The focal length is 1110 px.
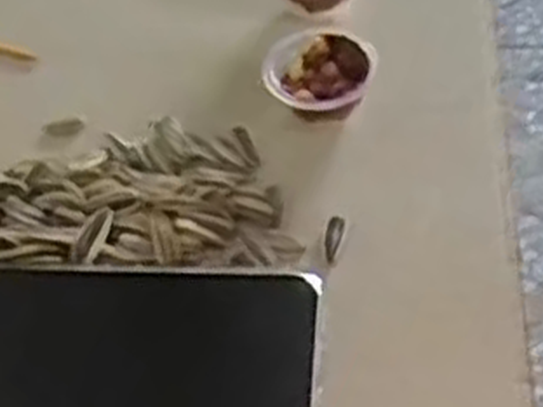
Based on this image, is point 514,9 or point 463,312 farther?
point 514,9

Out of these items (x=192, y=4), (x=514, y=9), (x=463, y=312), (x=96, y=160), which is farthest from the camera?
(x=514, y=9)

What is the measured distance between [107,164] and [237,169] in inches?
2.06

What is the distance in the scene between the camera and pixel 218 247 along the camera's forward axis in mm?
416

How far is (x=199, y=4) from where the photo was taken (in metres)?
0.507

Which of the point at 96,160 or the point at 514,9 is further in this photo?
the point at 514,9

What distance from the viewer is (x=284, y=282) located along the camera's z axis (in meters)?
0.398

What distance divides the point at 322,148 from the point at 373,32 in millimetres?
73

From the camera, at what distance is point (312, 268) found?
15.90 inches

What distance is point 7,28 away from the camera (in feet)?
1.644

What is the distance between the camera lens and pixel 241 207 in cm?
42.5

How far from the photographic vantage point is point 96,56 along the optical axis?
49.4cm

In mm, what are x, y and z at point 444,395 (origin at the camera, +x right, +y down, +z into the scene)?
(59, 65, 379)

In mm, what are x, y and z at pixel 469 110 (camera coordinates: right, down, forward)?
(85, -40, 475)

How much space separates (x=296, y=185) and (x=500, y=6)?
1.130m

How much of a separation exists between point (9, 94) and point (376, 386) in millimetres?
208

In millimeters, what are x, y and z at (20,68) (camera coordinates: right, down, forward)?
(-110, -59, 487)

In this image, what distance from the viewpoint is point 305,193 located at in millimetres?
428

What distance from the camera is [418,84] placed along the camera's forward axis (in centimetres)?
46.8

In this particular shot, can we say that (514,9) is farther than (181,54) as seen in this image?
Yes

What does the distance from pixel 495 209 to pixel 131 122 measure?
15.3 cm

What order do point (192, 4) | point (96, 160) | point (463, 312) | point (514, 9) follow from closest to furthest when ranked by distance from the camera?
point (463, 312) → point (96, 160) → point (192, 4) → point (514, 9)

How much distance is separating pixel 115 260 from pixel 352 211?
9.0cm
